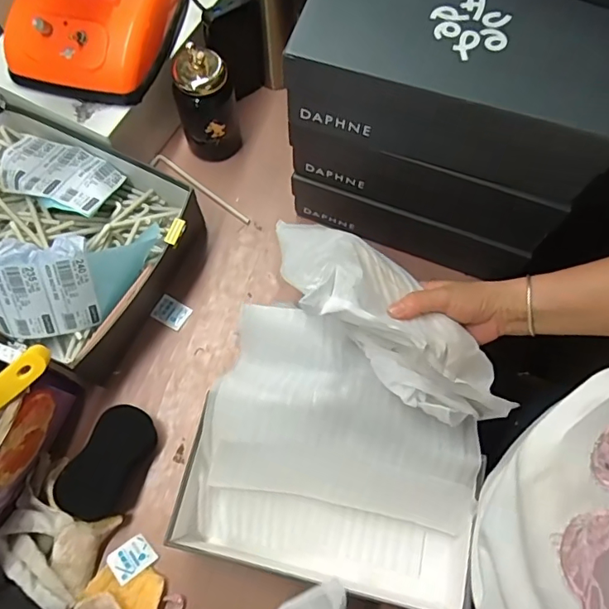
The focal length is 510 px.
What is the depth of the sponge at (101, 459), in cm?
57.7
